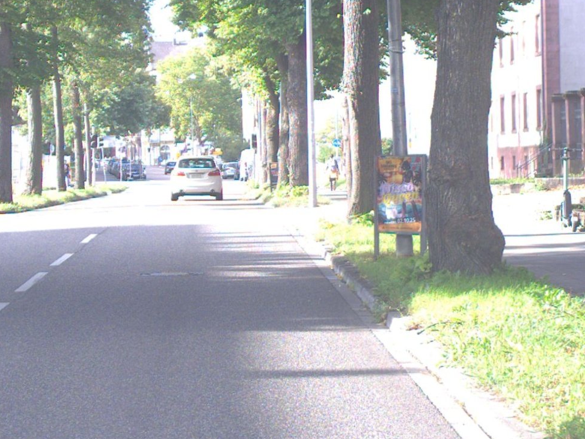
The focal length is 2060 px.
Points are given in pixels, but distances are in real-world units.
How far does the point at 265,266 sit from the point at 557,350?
12.1 meters

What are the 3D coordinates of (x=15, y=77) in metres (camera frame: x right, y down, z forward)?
(-7.83, -3.97, 58.01)

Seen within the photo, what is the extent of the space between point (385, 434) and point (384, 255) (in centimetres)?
1389

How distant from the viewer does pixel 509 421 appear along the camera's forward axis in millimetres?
10758

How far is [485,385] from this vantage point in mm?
12250

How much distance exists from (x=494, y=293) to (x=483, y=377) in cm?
442

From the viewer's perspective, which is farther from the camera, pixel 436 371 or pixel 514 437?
pixel 436 371

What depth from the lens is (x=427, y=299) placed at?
17.3 m

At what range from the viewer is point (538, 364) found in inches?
502

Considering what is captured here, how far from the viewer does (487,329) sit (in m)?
14.8

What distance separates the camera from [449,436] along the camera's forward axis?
1087 centimetres

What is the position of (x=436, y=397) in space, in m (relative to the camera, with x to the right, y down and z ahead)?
(0.86, 1.06, 12.45)

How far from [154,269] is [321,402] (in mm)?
12705

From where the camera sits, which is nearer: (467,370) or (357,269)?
(467,370)

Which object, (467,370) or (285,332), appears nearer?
(467,370)

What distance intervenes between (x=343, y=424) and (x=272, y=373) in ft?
7.89

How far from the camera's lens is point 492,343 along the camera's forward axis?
1383 cm

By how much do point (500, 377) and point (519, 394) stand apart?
46 cm

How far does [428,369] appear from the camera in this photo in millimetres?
13960

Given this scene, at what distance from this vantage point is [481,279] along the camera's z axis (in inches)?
697

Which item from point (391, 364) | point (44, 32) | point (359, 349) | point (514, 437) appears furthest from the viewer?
point (44, 32)

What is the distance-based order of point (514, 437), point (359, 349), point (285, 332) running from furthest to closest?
point (285, 332) > point (359, 349) > point (514, 437)

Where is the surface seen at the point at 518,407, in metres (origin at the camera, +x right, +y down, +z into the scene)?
(1.22, 1.00, 11.14)
